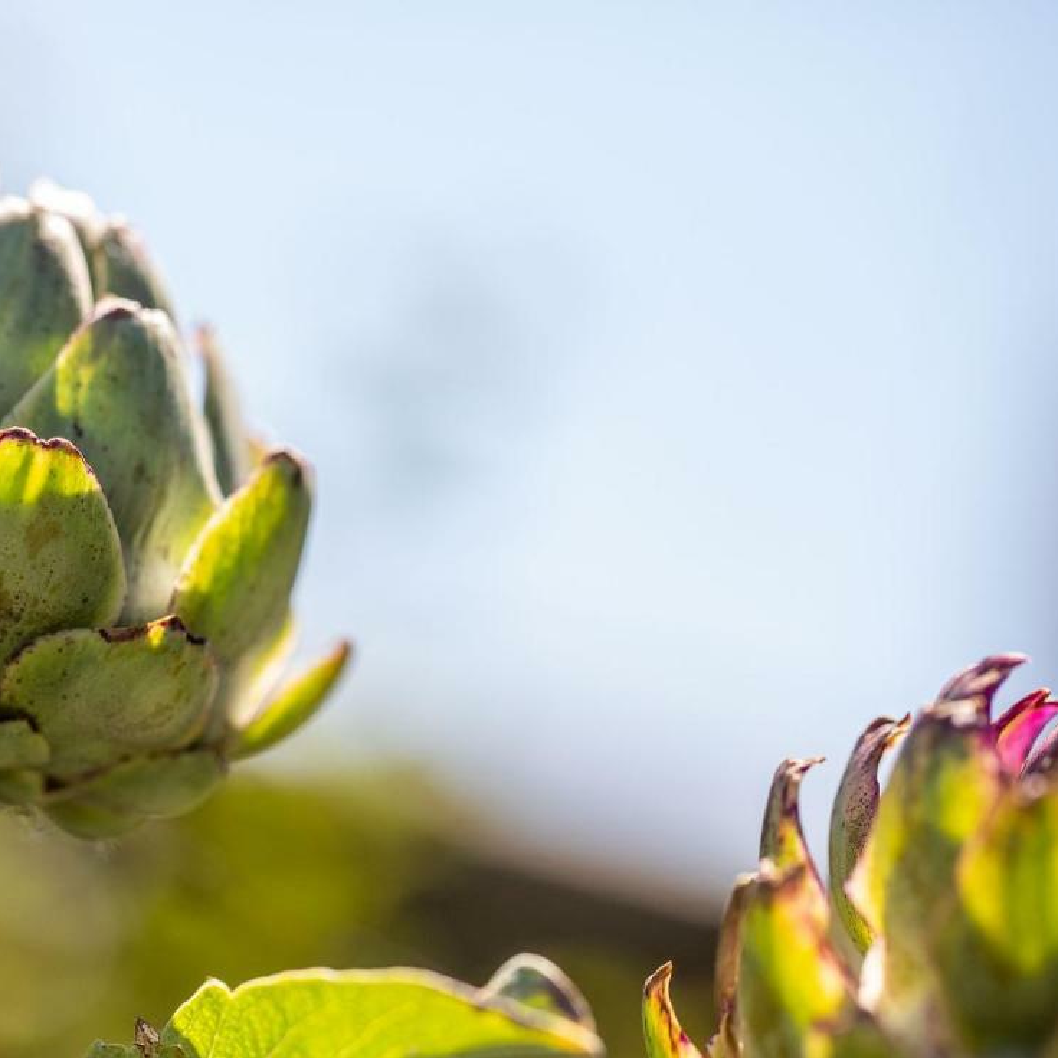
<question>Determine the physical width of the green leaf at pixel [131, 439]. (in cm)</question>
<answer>The estimated width of the green leaf at pixel [131, 439] is 2.0 cm.</answer>
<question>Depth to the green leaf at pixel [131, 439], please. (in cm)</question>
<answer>The estimated depth of the green leaf at pixel [131, 439] from the camera is 31.3 cm.</answer>
